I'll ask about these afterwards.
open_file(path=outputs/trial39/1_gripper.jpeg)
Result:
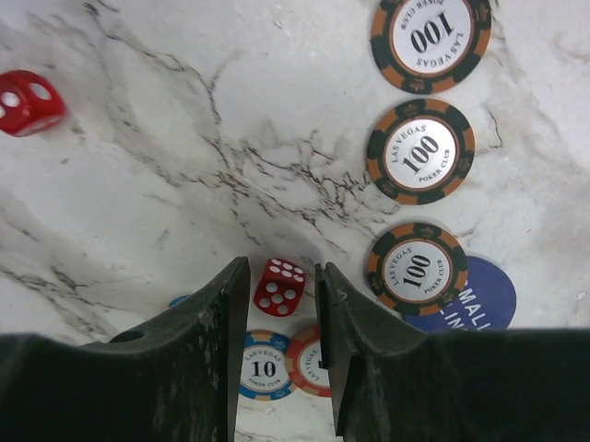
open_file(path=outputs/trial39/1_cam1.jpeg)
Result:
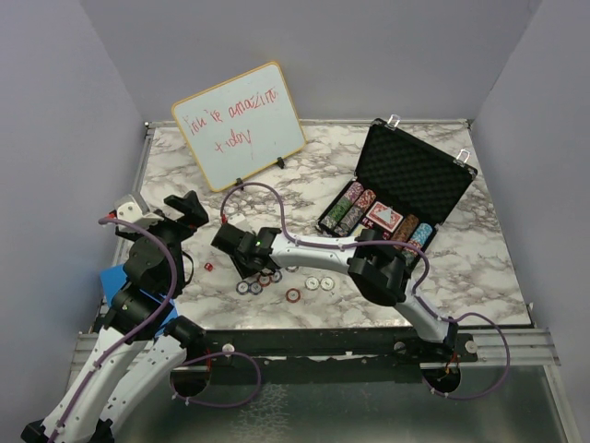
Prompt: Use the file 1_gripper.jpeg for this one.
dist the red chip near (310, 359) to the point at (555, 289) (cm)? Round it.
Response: About 11 cm apart.

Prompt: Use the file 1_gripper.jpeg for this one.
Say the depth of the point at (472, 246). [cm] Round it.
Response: The depth is 15 cm.

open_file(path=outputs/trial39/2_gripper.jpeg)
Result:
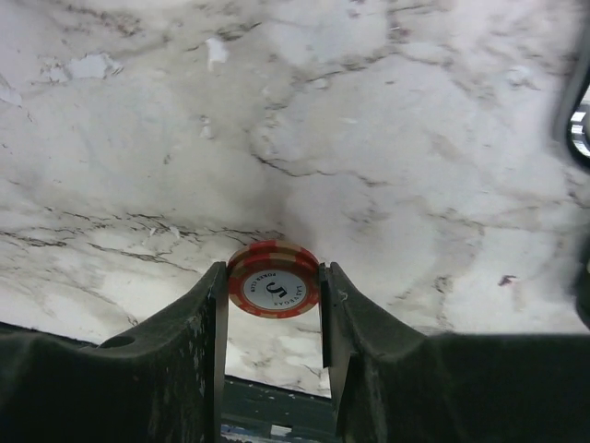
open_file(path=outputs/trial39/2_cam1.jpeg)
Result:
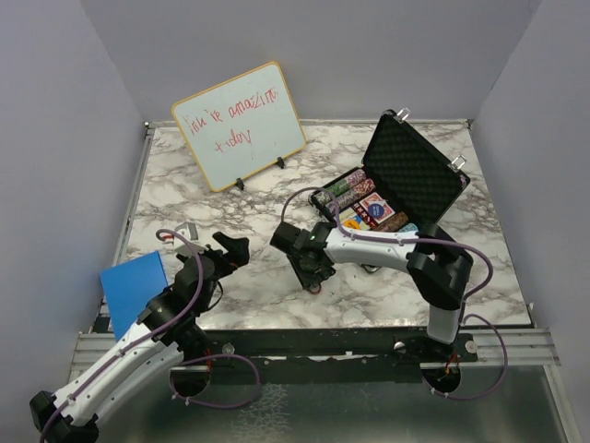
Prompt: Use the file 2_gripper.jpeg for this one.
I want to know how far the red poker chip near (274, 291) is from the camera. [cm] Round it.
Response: About 15 cm.

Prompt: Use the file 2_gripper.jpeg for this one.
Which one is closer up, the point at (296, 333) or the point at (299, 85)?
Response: The point at (299, 85), it seems.

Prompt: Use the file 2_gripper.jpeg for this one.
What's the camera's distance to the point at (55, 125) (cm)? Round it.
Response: Around 13 cm.

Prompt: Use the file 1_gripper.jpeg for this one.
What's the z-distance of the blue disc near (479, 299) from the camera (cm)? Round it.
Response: 16 cm, roughly.

